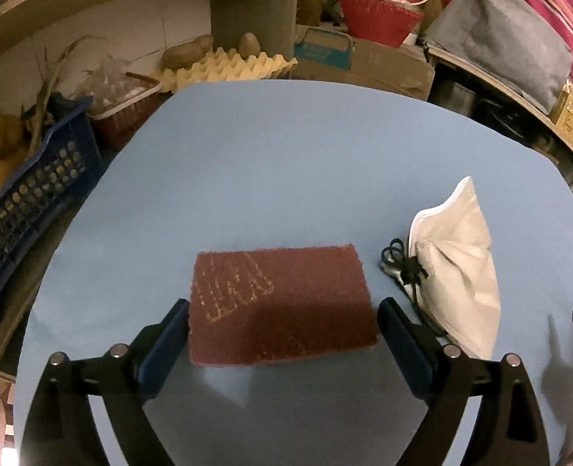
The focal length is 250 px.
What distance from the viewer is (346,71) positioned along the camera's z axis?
1.667 feet

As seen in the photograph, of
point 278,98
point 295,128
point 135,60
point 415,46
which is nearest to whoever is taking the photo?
point 295,128

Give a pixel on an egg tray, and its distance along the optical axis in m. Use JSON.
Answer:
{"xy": [223, 72], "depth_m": 0.437}

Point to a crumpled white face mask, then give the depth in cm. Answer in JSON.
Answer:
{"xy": [456, 263], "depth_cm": 10.7}

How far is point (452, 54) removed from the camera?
497mm

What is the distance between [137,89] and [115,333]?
1.151ft

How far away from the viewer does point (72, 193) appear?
229 mm

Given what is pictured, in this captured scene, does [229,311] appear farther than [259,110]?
No

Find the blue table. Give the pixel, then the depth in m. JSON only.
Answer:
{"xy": [284, 159], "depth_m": 0.187}

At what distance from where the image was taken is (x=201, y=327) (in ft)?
0.324

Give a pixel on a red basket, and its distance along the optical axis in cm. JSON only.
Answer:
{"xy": [123, 114], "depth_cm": 26.9}

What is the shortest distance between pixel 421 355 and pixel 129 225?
179 millimetres

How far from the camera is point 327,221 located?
15.3 cm

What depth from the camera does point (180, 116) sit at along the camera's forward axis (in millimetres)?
231

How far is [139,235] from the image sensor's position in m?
0.143

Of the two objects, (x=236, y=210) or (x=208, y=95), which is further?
(x=208, y=95)

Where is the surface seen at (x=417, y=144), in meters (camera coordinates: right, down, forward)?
(0.131, -0.087, 0.211)

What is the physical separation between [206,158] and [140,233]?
8.1 centimetres

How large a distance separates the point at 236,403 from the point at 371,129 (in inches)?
9.55

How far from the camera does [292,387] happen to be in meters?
0.098

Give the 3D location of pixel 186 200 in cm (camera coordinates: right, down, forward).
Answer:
(-6.9, -2.3, 16.1)
